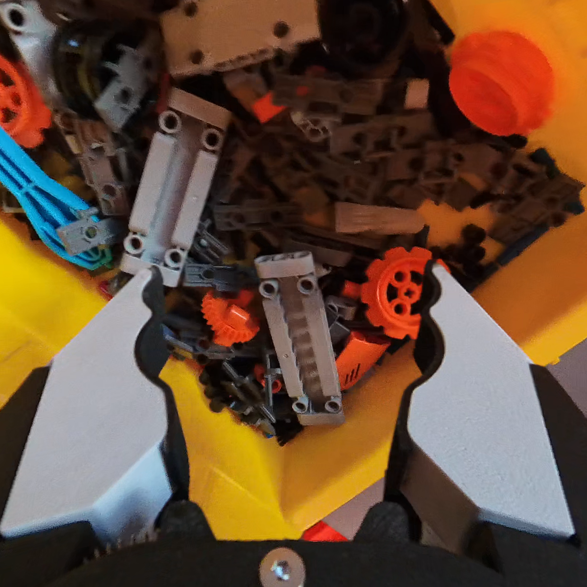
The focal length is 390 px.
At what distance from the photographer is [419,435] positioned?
2.81 inches

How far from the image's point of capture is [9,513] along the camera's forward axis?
0.198 feet

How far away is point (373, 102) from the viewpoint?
147mm

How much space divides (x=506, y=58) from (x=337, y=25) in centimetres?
5.7

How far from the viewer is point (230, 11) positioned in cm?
13.5

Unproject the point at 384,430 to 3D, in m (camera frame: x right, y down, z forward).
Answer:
(0.039, 0.059, 0.168)

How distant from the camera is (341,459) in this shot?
0.18 m

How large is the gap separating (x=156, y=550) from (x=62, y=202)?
0.501 ft

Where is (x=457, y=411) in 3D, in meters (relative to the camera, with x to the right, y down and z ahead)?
(0.032, 0.023, 0.076)

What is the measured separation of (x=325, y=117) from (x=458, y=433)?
12.1 cm

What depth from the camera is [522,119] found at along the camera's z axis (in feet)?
0.43

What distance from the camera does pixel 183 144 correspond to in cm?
15.3

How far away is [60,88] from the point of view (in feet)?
0.44

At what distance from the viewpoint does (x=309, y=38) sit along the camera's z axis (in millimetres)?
131

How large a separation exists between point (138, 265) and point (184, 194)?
3.4 cm

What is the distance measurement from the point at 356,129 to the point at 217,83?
0.06m

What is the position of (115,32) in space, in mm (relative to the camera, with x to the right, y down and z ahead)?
(-60, -88, 134)
